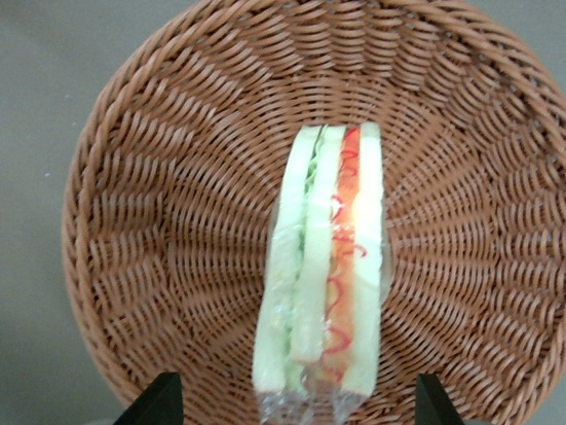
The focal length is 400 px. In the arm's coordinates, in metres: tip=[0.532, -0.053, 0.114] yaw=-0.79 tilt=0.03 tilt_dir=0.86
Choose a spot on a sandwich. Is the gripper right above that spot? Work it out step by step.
Sandwich: pixel (324, 270)
Spot straight below the gripper: (301, 380)
Error right in the image ≈ 0.009 m
Error up in the image ≈ 0.045 m
Image right, in the arm's axes = (cos(yaw), sin(yaw)) = (cos(-0.79), sin(-0.79)) = (0.704, -0.710)
Image up, in the arm's axes = (-sin(yaw), cos(yaw)) = (0.710, 0.704)
Move = error right × image right + error up × image up = 0.009 × (0.704, -0.710) + 0.045 × (0.710, 0.704) = (0.038, 0.025) m
Target = tip + move = (0.532, -0.053) + (0.038, 0.025) = (0.570, -0.028) m
Distance to move = √(0.038² + 0.025²) = 0.045 m
Lined up (within 0.02 m)? 0.045 ≥ 0.02, so no
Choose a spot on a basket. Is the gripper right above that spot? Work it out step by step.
Basket: pixel (155, 206)
Spot straight below the gripper: (301, 380)
Error right in the image ≈ -0.098 m
Error up in the image ≈ 0.070 m
Image right, in the arm's axes = (cos(yaw), sin(yaw)) = (cos(-0.79), sin(-0.79)) = (0.704, -0.710)
Image up, in the arm's axes = (-sin(yaw), cos(yaw)) = (0.710, 0.704)
Move = error right × image right + error up × image up = -0.098 × (0.704, -0.710) + 0.070 × (0.710, 0.704) = (-0.019, 0.119) m
Target = tip + move = (0.532, -0.053) + (-0.019, 0.119) = (0.513, 0.066) m
Distance to move = √((-0.019)² + 0.119²) = 0.121 m
Lined up (within 0.02 m)? 0.121 ≥ 0.02, so no
